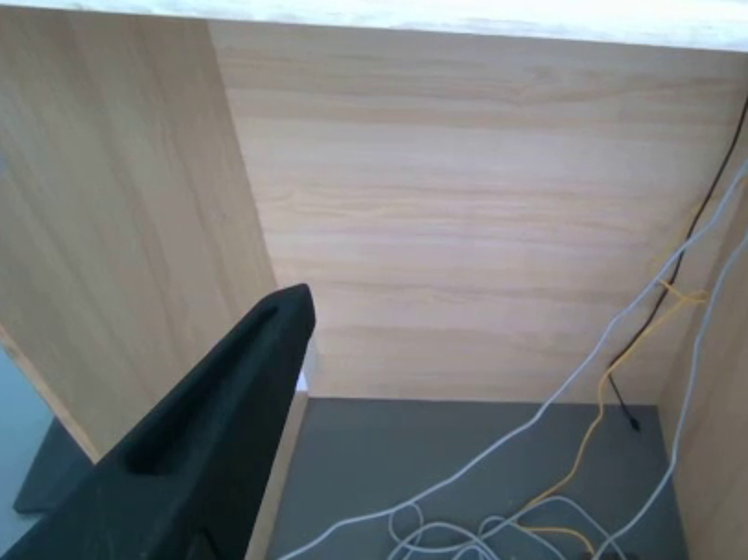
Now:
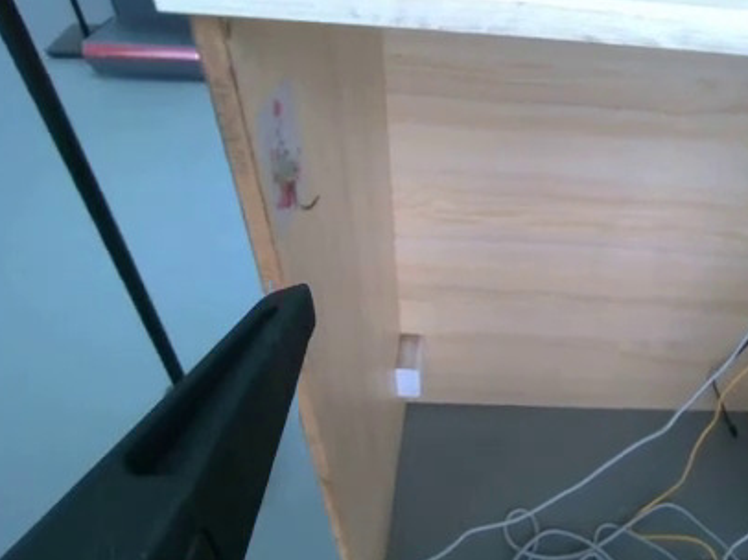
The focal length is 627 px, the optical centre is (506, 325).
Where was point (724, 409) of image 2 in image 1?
[623, 403]
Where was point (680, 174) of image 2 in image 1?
[531, 163]
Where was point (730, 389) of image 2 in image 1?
[629, 383]
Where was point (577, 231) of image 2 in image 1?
[440, 222]
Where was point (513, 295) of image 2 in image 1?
[390, 287]
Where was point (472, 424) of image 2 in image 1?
[371, 417]
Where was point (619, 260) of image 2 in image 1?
[489, 251]
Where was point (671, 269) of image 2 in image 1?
[543, 260]
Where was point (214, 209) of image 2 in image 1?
hidden
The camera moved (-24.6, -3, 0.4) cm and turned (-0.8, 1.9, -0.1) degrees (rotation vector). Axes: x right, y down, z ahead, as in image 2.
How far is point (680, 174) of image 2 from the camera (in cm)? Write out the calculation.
In image 1: (531, 163)
Lens distortion: small
Without the rotation = (531, 163) rotated by (0.8, -1.9, 0.1) degrees = (511, 154)
Disparity in x = 511 - 680 = -169 px
Pixels from centre = 511 - 506 = 5 px
Depth = (focal length · move right - pixels from centre · move ahead) / disparity = (627 · (-24.6) - 5 · 0.4) / (-169) = (-15424.2 - 2) / (-169) = -15426.2 / (-169) = 91.3 cm
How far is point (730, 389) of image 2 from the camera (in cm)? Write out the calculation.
In image 1: (629, 383)
Lens distortion: small
Without the rotation = (629, 383) rotated by (0.8, -1.9, 0.1) degrees = (607, 374)
Disparity in x = 607 - 730 = -123 px
Pixels from centre = 607 - 506 = 101 px
Depth = (focal length · move right - pixels from centre · move ahead) / disparity = (627 · (-24.6) - 101 · 0.4) / (-123) = (-15424.2 - 40.4) / (-123) = -15464.6 / (-123) = 125.7 cm
